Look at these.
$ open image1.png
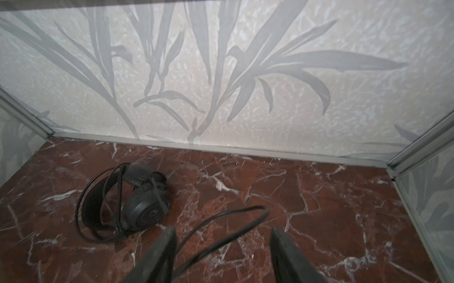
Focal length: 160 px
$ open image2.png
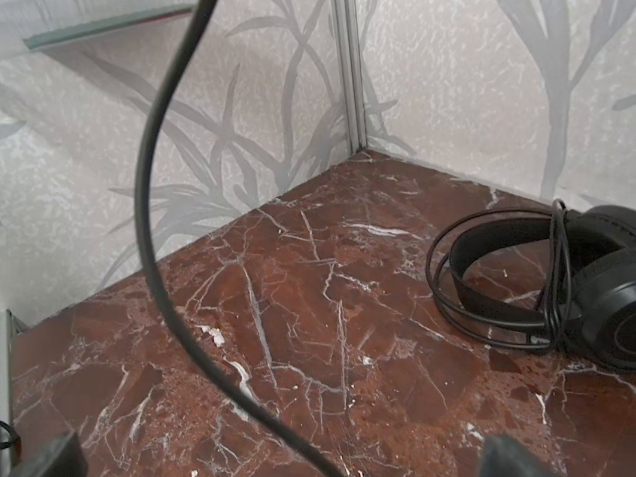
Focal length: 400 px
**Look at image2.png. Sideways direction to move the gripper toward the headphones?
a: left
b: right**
b

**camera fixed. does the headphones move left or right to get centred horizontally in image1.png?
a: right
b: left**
a

